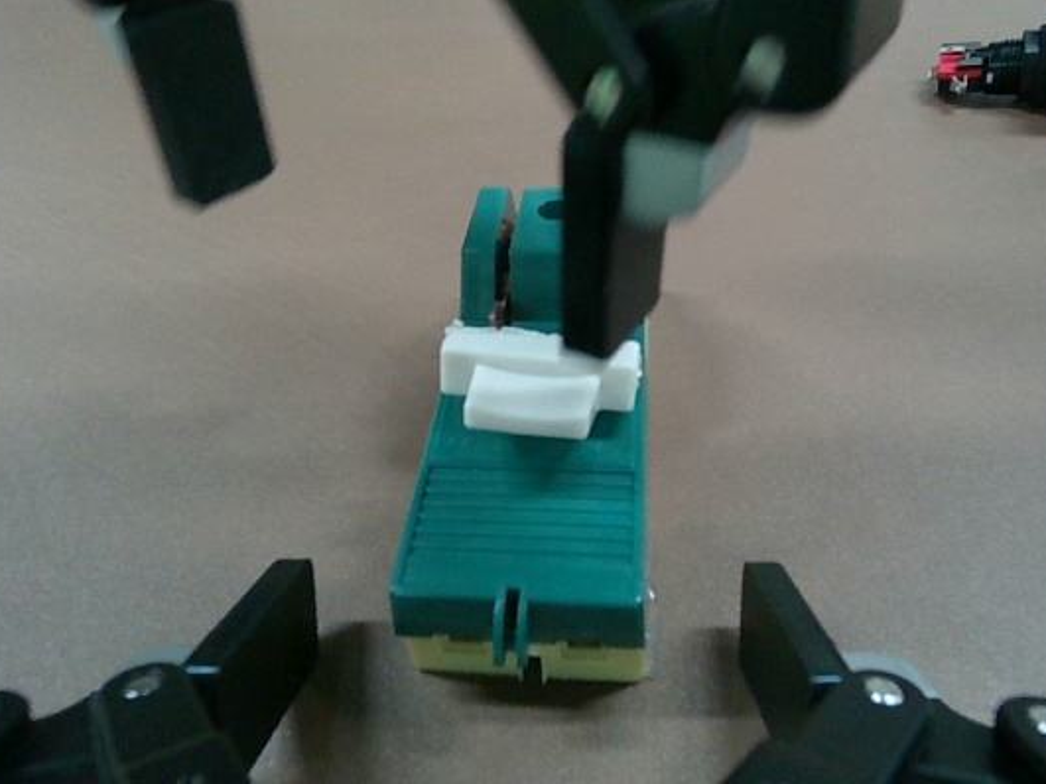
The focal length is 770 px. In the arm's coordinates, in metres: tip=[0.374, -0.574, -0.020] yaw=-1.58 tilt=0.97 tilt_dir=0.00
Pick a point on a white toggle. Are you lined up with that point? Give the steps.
White toggle: at (538, 387)
Spot straight below the gripper: (529, 608)
Gap right in the picture ≈ 0.005 m
Gap up in the picture ≈ 0.013 m
Picture right, in the arm's axes = (cos(yaw), sin(yaw)) = (cos(-1.58), sin(-1.58)) = (-0.009, -1.000)
Picture up, in the arm's axes = (-sin(yaw), cos(yaw)) = (1.000, -0.009)
Move = gap right · picture right + gap up · picture up = 0.005 · (-0.009, -1.000) + 0.013 · (1.000, -0.009) = (0.013, -0.005) m
Target = tip + move = (0.374, -0.574) + (0.013, -0.005) = (0.387, -0.579) m
Length of the move = √(0.013² + (-0.005)²) = 0.014 m
Lined up (within 0.02 m)? 0.014 < 0.02, so yes
